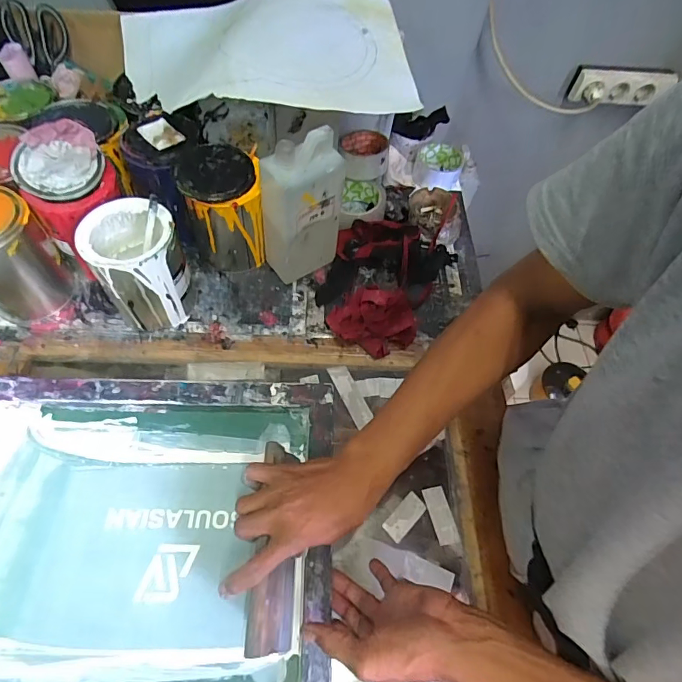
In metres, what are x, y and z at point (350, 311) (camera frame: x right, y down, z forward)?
(0.012, -0.042, 0.597)

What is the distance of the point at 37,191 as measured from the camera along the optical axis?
1.697 ft

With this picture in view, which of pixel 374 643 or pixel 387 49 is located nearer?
pixel 374 643

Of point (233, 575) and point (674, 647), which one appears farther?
point (233, 575)

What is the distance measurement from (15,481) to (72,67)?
62.0cm

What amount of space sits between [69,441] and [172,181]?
34.9cm

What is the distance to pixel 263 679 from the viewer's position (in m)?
0.438

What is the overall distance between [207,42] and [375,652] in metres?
0.703

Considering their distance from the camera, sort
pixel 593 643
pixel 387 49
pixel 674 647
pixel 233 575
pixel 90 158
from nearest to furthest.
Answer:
pixel 674 647 < pixel 593 643 < pixel 233 575 < pixel 90 158 < pixel 387 49

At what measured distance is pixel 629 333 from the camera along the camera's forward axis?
284 mm

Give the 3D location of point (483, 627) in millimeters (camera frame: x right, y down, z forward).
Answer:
(110, 223, 359)

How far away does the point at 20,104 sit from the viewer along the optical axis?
573mm

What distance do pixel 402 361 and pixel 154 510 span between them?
0.355 metres

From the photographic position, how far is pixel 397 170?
788 millimetres

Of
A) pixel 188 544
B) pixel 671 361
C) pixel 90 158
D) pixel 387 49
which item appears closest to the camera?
pixel 671 361

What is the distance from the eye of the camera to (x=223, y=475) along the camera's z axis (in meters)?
0.523

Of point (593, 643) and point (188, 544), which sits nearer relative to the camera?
point (593, 643)

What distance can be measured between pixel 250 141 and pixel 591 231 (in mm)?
436

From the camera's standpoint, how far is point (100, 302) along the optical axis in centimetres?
61.2

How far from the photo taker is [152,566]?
18.61 inches

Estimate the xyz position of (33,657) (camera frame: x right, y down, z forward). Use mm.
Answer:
(-294, 300, 428)

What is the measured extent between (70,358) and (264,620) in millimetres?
407

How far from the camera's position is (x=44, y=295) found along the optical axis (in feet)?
1.930
